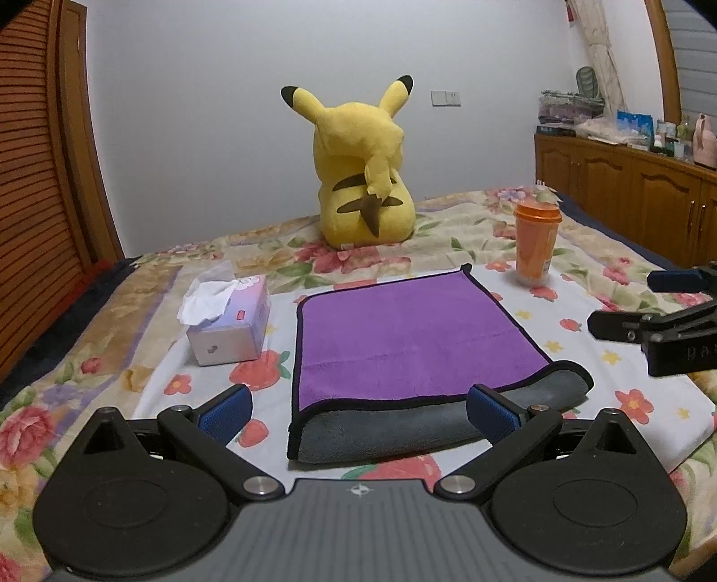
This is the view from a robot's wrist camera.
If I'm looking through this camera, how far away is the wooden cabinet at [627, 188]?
105.4 centimetres
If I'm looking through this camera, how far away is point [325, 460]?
25.7 centimetres
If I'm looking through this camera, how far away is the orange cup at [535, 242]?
46.0 centimetres
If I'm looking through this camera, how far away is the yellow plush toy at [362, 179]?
70.3 centimetres
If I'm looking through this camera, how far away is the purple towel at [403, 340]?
40.7 centimetres
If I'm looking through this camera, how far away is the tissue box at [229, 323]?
38.3 centimetres
